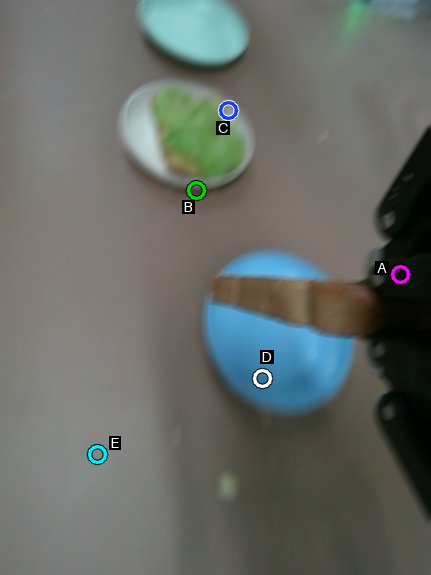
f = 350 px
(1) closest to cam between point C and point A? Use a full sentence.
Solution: In the depth comparison of point C and point A, the closer one is point A.
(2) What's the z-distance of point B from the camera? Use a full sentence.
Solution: The z-distance from the camera to point B is 509 mm.
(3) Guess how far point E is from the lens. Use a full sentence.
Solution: The z-distance from the camera to point E is 348 mm.
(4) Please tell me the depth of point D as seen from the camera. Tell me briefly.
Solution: Point D is at a depth of 417 mm.
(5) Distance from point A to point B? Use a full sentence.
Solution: The distance from point B to point A is 438 mm.
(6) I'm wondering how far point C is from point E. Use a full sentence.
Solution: The distance from point E to point C is 533 mm.
